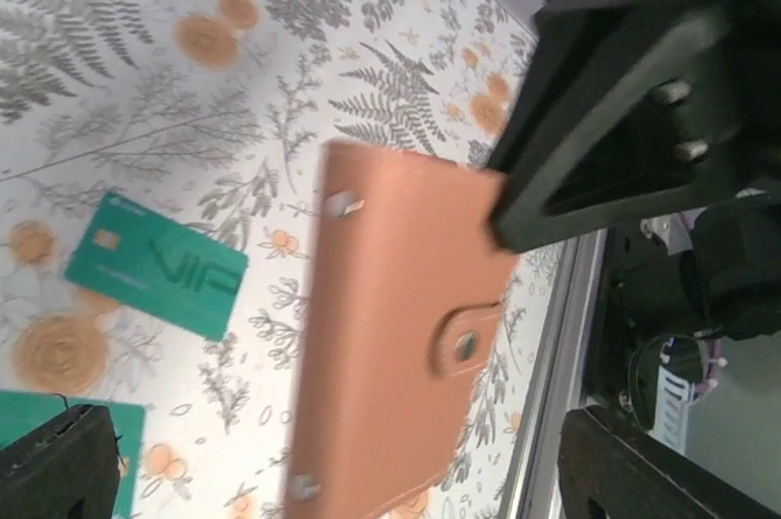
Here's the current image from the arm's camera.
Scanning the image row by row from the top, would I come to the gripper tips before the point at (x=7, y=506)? Yes
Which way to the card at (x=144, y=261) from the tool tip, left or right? Left
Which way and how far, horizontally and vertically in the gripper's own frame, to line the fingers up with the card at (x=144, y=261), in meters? Left by 0.100 m, down by 0.075 m
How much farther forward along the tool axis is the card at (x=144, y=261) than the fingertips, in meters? 0.196 m
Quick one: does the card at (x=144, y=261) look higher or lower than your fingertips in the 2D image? Higher
